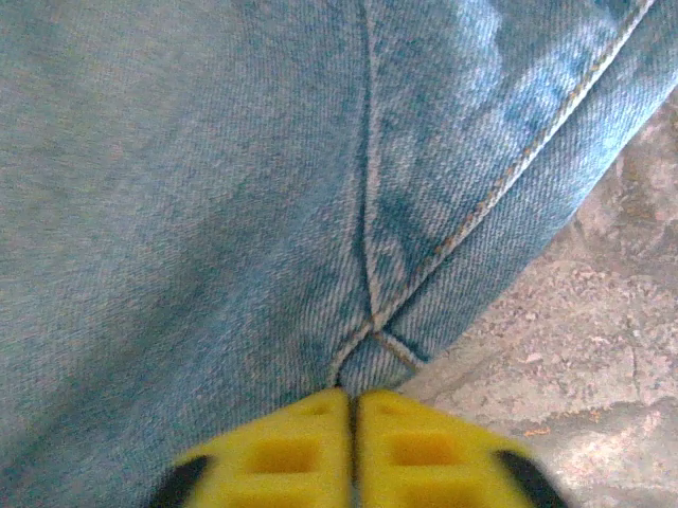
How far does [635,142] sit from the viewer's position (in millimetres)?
93

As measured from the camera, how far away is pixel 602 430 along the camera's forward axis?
3.61 inches

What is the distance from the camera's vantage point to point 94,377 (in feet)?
0.331

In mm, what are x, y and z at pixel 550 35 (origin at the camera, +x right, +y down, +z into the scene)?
(45, -48, 90)

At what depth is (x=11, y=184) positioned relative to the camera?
0.346 feet

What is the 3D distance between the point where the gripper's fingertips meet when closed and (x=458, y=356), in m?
0.027

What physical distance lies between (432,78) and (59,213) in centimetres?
9.7

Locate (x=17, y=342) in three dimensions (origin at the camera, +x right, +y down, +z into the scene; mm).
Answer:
(-80, 21, 100)

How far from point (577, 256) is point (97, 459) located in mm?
122

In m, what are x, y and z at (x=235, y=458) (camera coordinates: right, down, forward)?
(-0.016, 0.031, 0.063)

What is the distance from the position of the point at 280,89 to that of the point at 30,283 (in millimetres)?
79

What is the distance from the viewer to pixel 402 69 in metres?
0.093

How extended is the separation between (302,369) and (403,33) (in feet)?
0.260

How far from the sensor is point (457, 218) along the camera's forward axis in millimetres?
88

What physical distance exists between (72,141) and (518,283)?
0.116m

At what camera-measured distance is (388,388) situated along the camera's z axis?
0.091 m

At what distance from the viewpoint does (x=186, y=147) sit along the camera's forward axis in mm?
102

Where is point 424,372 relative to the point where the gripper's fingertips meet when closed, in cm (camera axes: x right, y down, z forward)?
(1.7, -0.8, 0.2)

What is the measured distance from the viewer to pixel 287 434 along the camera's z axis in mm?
70

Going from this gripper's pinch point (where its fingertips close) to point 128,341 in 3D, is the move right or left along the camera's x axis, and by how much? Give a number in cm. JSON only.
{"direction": "left", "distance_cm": 5.4}

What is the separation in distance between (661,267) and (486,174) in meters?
0.046
